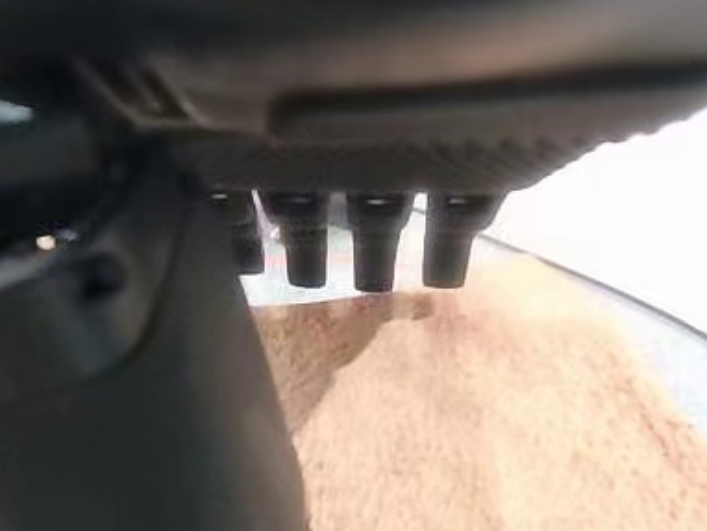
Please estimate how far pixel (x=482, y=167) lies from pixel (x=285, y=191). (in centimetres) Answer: Roughly 3 centimetres.
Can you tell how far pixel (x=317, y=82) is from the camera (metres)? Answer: Roughly 0.06 metres.
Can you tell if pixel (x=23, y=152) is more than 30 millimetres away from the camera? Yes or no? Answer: Yes.
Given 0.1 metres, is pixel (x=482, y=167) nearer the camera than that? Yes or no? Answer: Yes.
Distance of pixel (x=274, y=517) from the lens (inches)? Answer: Roughly 3 inches.
